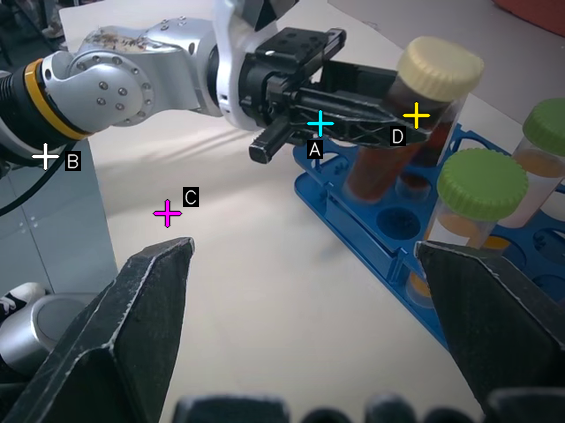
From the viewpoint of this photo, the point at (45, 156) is 26.5 centimetres away.
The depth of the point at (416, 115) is 18.9 centimetres.
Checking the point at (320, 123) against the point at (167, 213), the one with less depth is the point at (320, 123).
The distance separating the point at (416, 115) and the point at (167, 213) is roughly 20.8 centimetres.
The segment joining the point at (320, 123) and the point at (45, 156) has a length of 21.4 centimetres.
